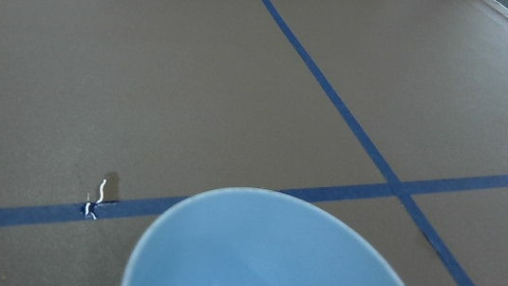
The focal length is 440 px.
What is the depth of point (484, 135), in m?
0.35
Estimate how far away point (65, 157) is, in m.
0.24
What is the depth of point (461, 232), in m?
0.26
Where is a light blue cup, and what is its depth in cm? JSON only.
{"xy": [236, 260], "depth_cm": 18.1}
